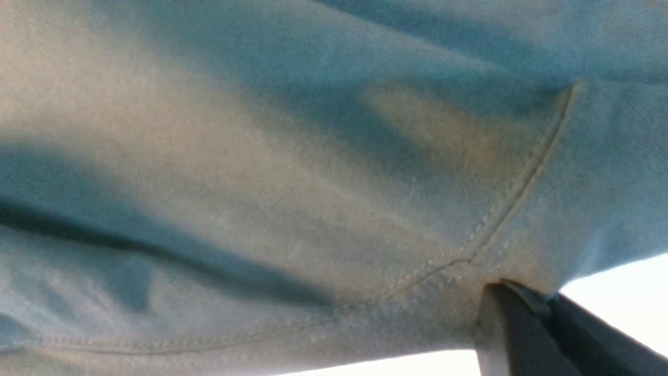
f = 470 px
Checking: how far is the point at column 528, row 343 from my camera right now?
8.8 cm
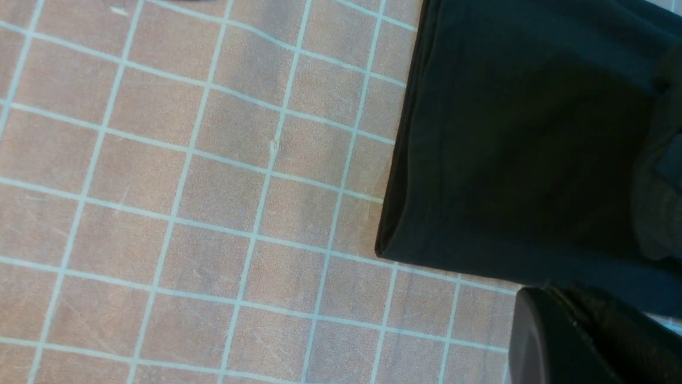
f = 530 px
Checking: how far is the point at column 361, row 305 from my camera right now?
34.1 cm
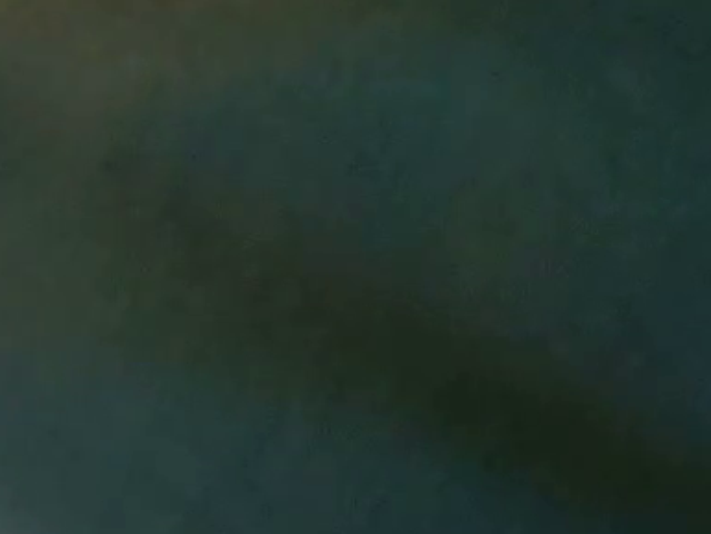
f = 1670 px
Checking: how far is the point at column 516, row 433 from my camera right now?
18.0 cm
